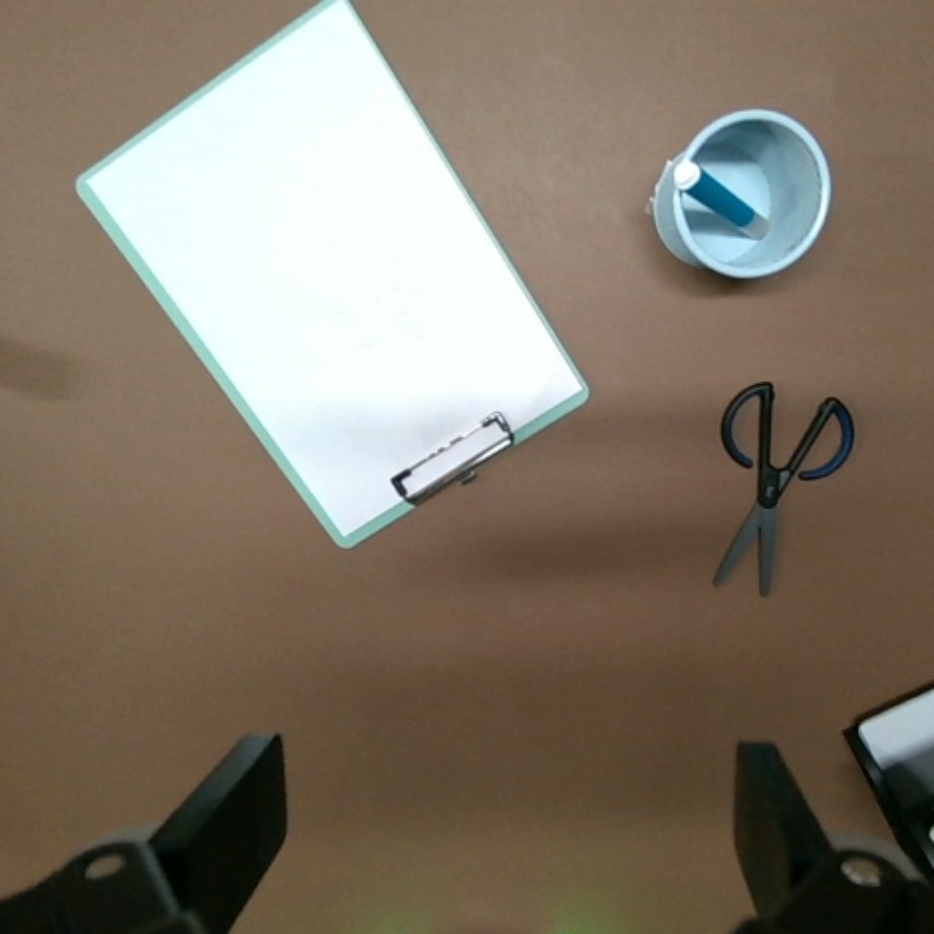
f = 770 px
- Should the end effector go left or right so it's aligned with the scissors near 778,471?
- The scissors near 778,471 lies to the gripper's right.
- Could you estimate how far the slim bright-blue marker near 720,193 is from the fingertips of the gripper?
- The distance separating the slim bright-blue marker near 720,193 from the fingertips is 37.5 cm.
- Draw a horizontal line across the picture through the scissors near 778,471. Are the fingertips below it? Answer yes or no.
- Yes.
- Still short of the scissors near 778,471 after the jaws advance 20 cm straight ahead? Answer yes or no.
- yes
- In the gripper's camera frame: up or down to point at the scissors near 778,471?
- Seen from the hand camera, aiming at the scissors near 778,471 calls for a shift up.
